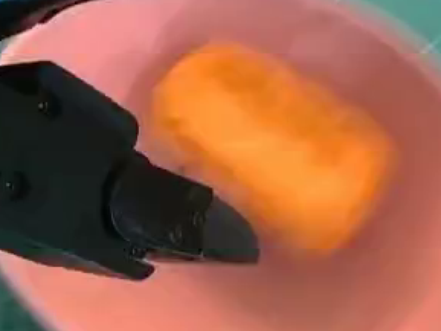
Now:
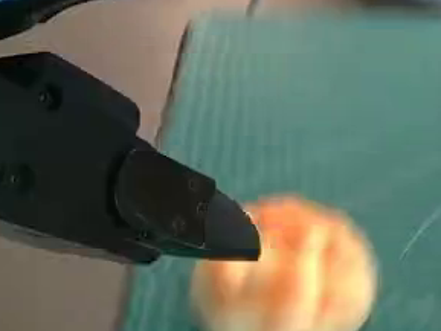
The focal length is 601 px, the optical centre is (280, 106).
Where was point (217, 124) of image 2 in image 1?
out of view
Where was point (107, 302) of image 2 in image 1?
out of view
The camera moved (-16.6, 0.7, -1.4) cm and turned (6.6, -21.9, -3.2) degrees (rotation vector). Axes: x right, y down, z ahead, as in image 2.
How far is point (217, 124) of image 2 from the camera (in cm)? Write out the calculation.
Same point in image 1: out of view, so can't triangulate
Depth by eye ≈ 37.5 cm
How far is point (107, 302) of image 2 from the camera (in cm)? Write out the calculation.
Same point in image 1: out of view, so can't triangulate
Depth by eye ≈ 27.9 cm
